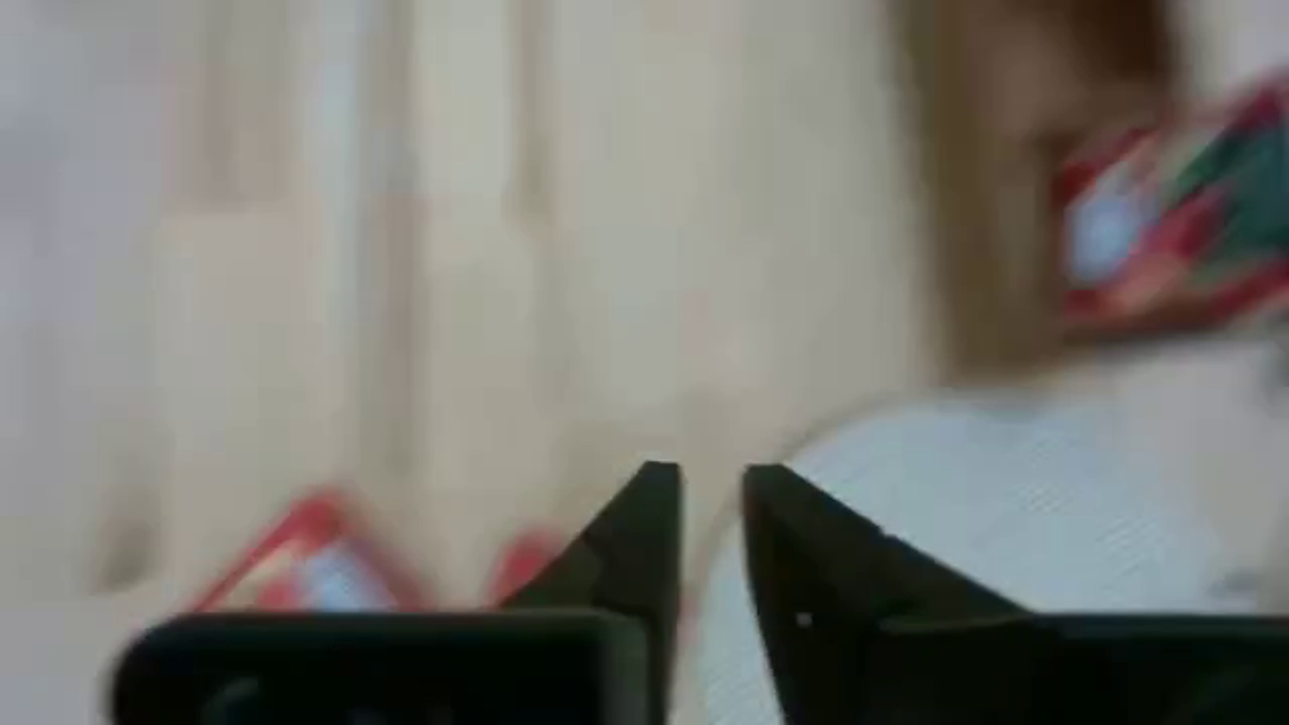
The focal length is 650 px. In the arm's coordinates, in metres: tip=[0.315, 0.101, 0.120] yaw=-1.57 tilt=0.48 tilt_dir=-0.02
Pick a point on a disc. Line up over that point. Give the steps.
Disc: pixel (1008, 522)
Where the gripper would land: (675, 461)
Offset right in the image ≈ 0.120 m
Offset up in the image ≈ -0.022 m
Image right, in the arm's axes = (cos(yaw), sin(yaw)) = (cos(-1.57), sin(-1.57)) = (0.001, -1.000)
Image up, in the arm's axes = (-sin(yaw), cos(yaw)) = (1.000, 0.001)
Move = offset right × image right + offset up × image up = 0.120 × (0.001, -1.000) + (-0.022) × (1.000, 0.001) = (-0.022, -0.120) m
Goal = tip + move = (0.315, 0.101) + (-0.022, -0.120) = (0.293, -0.019) m
Distance to move = √((-0.022)² + (-0.120)²) = 0.122 m
Lined up before the move (within 0.02 m)? 0.122 ≥ 0.02, so no
